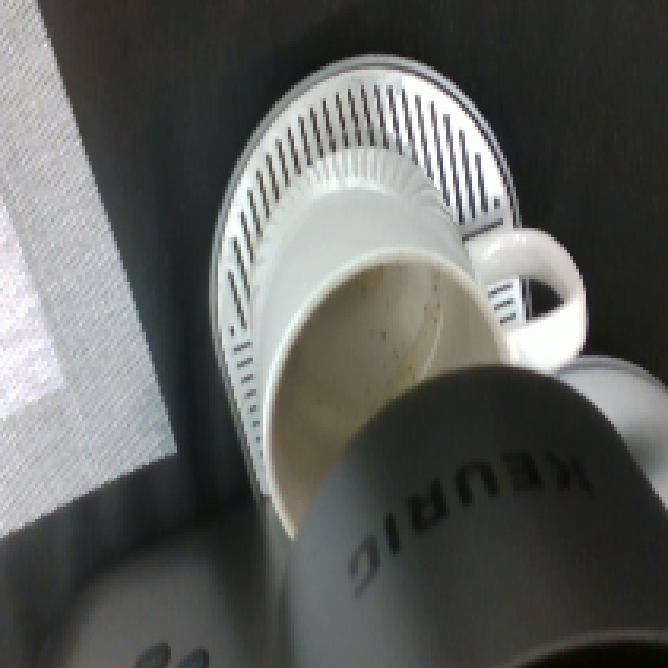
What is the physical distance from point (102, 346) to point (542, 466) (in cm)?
27.7

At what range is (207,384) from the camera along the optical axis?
39.4cm

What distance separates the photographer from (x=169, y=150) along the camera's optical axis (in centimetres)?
36.3

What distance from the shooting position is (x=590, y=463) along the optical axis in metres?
0.16

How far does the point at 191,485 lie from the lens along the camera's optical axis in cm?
40.6

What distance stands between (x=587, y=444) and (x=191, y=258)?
0.807 feet

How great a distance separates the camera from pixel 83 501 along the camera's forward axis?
40.7 cm

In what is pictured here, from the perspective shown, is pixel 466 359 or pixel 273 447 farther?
pixel 466 359

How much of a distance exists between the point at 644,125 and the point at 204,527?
25.7 cm

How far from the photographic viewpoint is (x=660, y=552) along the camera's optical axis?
147mm

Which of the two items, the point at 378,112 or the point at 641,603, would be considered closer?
the point at 641,603

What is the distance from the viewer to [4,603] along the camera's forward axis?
0.42m

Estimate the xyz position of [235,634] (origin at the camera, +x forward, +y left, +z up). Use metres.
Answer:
(0.335, 0.042, -0.086)

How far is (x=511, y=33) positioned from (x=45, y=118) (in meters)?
0.21

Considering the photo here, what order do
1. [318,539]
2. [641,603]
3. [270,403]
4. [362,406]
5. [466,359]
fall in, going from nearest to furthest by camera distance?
[641,603], [318,539], [270,403], [466,359], [362,406]

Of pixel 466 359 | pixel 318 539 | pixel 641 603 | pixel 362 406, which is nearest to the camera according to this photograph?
pixel 641 603

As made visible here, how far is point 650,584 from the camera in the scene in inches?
5.41

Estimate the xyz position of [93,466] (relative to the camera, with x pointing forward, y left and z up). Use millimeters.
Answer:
(403, 124, -46)

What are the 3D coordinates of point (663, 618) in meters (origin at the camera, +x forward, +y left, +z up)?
(0.131, -0.055, -0.032)

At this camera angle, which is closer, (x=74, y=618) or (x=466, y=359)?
(x=466, y=359)

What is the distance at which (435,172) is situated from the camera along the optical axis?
35.6cm

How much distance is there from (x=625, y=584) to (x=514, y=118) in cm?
26.2

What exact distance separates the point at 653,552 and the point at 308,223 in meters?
0.20
